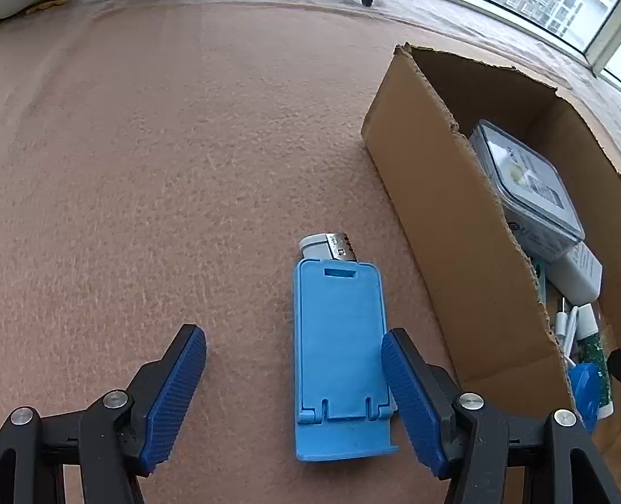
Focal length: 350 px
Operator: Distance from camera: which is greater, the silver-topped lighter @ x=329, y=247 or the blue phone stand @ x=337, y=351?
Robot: silver-topped lighter
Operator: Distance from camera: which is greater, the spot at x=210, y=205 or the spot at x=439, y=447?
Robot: spot at x=210, y=205
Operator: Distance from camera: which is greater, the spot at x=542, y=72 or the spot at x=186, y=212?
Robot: spot at x=542, y=72
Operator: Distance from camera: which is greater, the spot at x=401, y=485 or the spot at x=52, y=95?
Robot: spot at x=52, y=95
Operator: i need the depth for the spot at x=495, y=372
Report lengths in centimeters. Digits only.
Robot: 11.4
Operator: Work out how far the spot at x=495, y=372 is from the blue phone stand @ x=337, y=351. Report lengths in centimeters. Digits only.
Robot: 6.3
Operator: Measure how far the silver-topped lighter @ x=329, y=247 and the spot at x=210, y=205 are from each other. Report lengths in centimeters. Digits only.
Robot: 5.9
